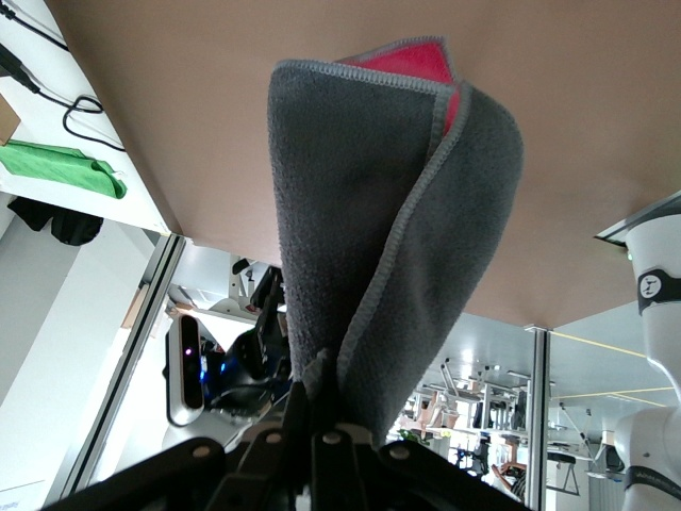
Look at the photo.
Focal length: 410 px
- the towel near 398,159 z-depth (inches): 7.2
- the towel near 398,159 width across (inches): 3.9
